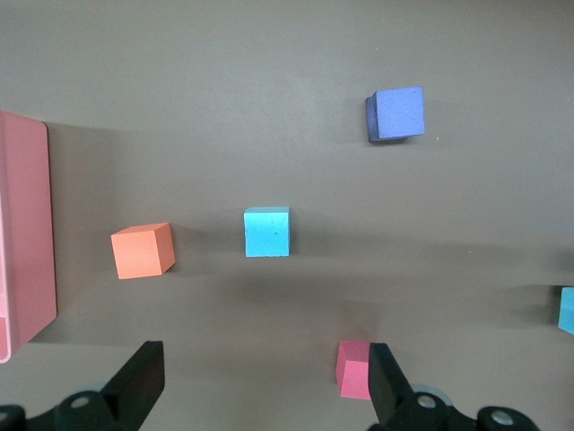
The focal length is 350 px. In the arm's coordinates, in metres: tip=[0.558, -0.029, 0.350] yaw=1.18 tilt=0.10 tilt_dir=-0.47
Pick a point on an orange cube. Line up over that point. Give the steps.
Orange cube: pixel (141, 251)
Where the gripper would land: (283, 224)
Gap right in the image ≈ -0.192 m
Gap up in the image ≈ -0.034 m
Image right, in the arm's axes = (cos(yaw), sin(yaw)) = (cos(1.18), sin(1.18)) = (0.381, 0.925)
Image up, in the arm's axes = (-sin(yaw), cos(yaw)) = (-0.925, 0.381)
Move = gap right * image right + gap up * image up = -0.192 * (0.381, 0.925) + (-0.034) * (-0.925, 0.381) = (-0.042, -0.191) m
Target = tip + move = (0.558, -0.029) + (-0.042, -0.191) = (0.516, -0.220) m
Length of the move = sqrt((-0.042)^2 + (-0.191)^2) = 0.196 m
Already lined up (within 0.02 m)? 0.196 >= 0.02, so no
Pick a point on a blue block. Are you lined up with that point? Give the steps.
Blue block: pixel (267, 231)
Where the gripper would land: (283, 224)
Gap right in the image ≈ -0.022 m
Gap up in the image ≈ -0.009 m
Image right, in the arm's axes = (cos(yaw), sin(yaw)) = (cos(1.18), sin(1.18)) = (0.381, 0.925)
Image up, in the arm's axes = (-sin(yaw), cos(yaw)) = (-0.925, 0.381)
Move = gap right * image right + gap up * image up = -0.022 * (0.381, 0.925) + (-0.009) * (-0.925, 0.381) = (0.000, -0.024) m
Target = tip + move = (0.558, -0.029) + (0.000, -0.024) = (0.558, -0.053) m
Length of the move = sqrt(0.000^2 + (-0.024)^2) = 0.024 m
Lined up (within 0.02 m)? 0.024 >= 0.02, so no
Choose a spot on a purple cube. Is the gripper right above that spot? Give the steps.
Purple cube: pixel (395, 114)
Where the gripper would land: (283, 224)
Gap right in the image ≈ 0.145 m
Gap up in the image ≈ 0.136 m
Image right, in the arm's axes = (cos(yaw), sin(yaw)) = (cos(1.18), sin(1.18)) = (0.381, 0.925)
Image up, in the arm's axes = (-sin(yaw), cos(yaw)) = (-0.925, 0.381)
Move = gap right * image right + gap up * image up = 0.145 * (0.381, 0.925) + 0.136 * (-0.925, 0.381) = (-0.071, 0.186) m
Target = tip + move = (0.558, -0.029) + (-0.071, 0.186) = (0.487, 0.157) m
Length of the move = sqrt((-0.071)^2 + 0.186^2) = 0.199 m
Lined up (within 0.02 m)? 0.199 >= 0.02, so no
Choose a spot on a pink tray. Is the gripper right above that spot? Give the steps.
Pink tray: pixel (26, 233)
Where the gripper would land: (283, 224)
Gap right in the image ≈ -0.341 m
Gap up in the image ≈ -0.003 m
Image right, in the arm's axes = (cos(yaw), sin(yaw)) = (cos(1.18), sin(1.18)) = (0.381, 0.925)
Image up, in the arm's axes = (-sin(yaw), cos(yaw)) = (-0.925, 0.381)
Move = gap right * image right + gap up * image up = -0.341 * (0.381, 0.925) + (-0.003) * (-0.925, 0.381) = (-0.127, -0.317) m
Target = tip + move = (0.558, -0.029) + (-0.127, -0.317) = (0.431, -0.346) m
Length of the move = sqrt((-0.127)^2 + (-0.317)^2) = 0.341 m
Lined up (within 0.02 m)? 0.341 >= 0.02, so no
